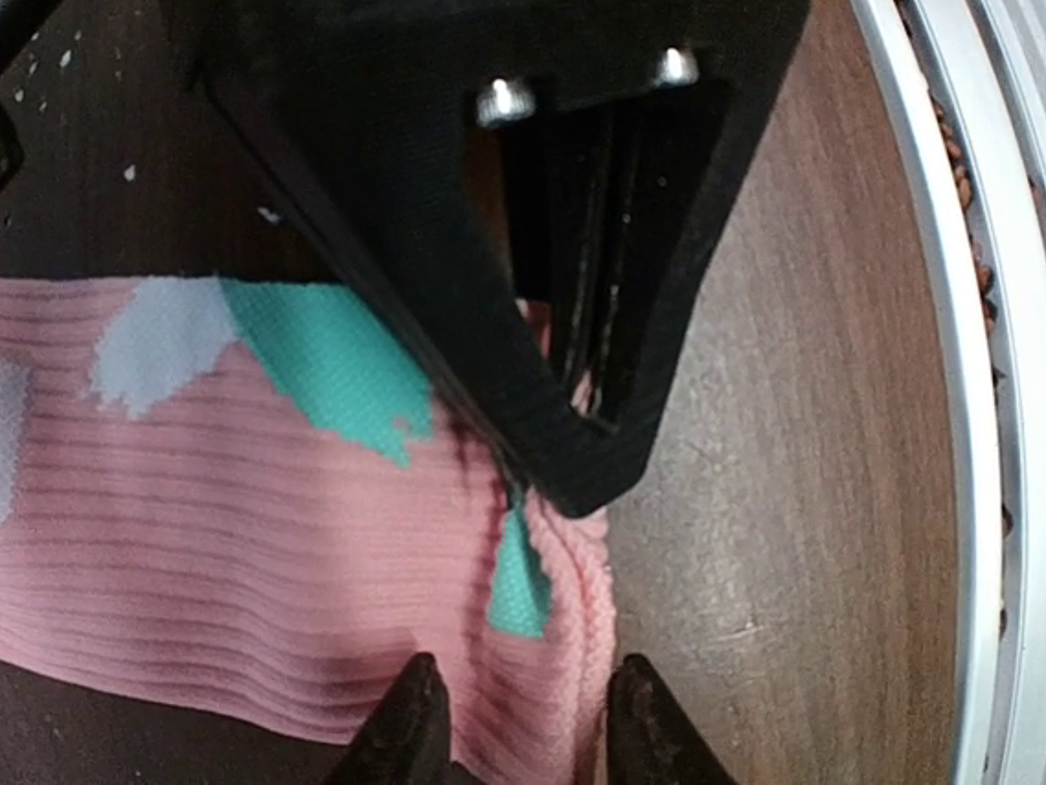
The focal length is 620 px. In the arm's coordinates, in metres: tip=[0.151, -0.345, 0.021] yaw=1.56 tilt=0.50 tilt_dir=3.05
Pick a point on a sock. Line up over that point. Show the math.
Sock: at (193, 511)
Spot straight below the gripper: (528, 679)
Error right in the picture ≈ -0.060 m
Error up in the picture ≈ 0.026 m
Picture right, in the arm's axes = (cos(yaw), sin(yaw)) = (cos(1.56), sin(1.56)) = (0.011, 1.000)
Picture up, in the arm's axes = (-sin(yaw), cos(yaw)) = (-1.000, 0.011)
Move = error right · picture right + error up · picture up = -0.060 · (0.011, 1.000) + 0.026 · (-1.000, 0.011) = (-0.027, -0.060) m
Target = tip + move = (0.151, -0.345) + (-0.027, -0.060) = (0.124, -0.405) m
Distance to move = √((-0.027)² + (-0.060)²) = 0.066 m
Lined up already (within 0.02 m)? 0.066 ≥ 0.02, so no
